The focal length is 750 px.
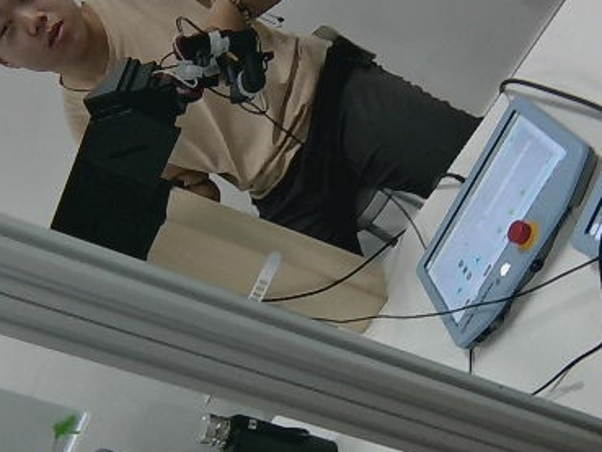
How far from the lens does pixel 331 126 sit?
1528 millimetres

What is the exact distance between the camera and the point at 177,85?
1.09 m

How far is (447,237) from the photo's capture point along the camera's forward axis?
1.08 metres

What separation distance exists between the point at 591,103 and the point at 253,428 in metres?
0.69

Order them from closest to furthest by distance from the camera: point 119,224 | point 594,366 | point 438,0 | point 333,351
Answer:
point 333,351, point 594,366, point 119,224, point 438,0

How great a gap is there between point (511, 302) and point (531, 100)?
29.4 centimetres

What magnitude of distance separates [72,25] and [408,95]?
0.64m

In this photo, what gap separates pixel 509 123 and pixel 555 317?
1.008 ft

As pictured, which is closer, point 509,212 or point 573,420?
point 573,420

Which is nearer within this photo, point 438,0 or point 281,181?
point 281,181

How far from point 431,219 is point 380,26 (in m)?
1.27

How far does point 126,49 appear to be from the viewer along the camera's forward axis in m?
1.50

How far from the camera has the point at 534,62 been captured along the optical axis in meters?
1.08

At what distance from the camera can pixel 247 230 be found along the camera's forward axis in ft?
3.99

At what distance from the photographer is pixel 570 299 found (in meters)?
0.83

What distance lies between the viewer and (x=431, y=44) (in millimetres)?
2355

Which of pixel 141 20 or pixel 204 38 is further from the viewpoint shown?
pixel 141 20

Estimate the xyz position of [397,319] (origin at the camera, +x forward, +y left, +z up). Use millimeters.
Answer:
(1205, -155, -150)

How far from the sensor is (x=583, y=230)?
804mm

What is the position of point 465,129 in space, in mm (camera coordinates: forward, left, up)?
(1404, -307, 179)

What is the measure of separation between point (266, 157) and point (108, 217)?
0.49 meters

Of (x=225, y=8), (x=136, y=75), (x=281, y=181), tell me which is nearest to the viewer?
(x=136, y=75)

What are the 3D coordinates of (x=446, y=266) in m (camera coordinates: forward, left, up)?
(1.058, -0.205, -0.058)
